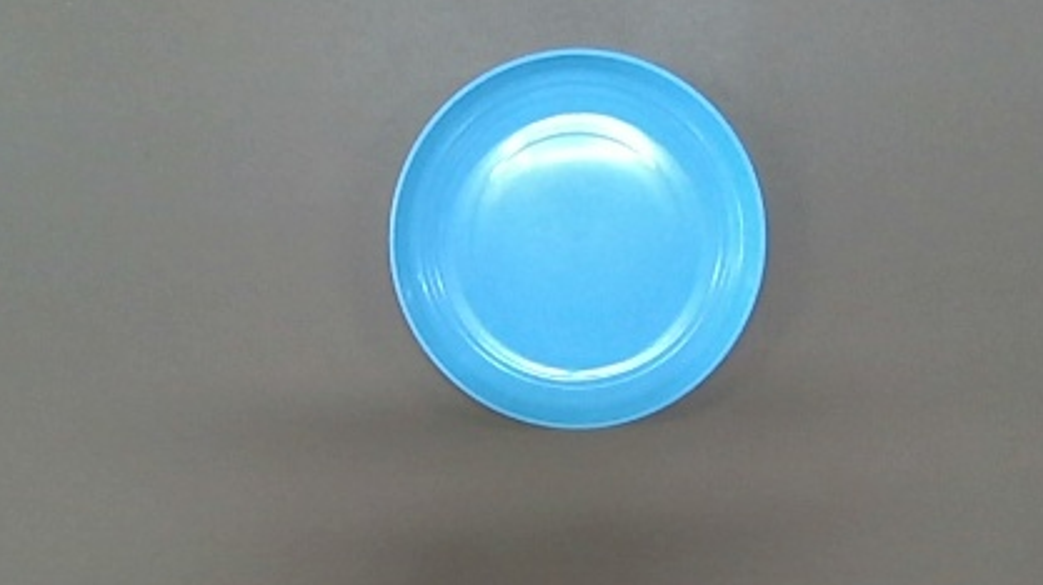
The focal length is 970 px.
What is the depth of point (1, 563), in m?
0.577
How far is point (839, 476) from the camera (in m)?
0.559
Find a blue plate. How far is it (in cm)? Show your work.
Position in the image: (579, 218)
Edge pixels: (577, 51), (577, 426)
Size in pixels = 426 - 51 = 375 px
Real size: about 19.7 cm
Distance from the camera = focal length * real size / size in pixels = 970 * 19.7 / 375 = 51.0 cm
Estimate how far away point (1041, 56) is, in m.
0.508
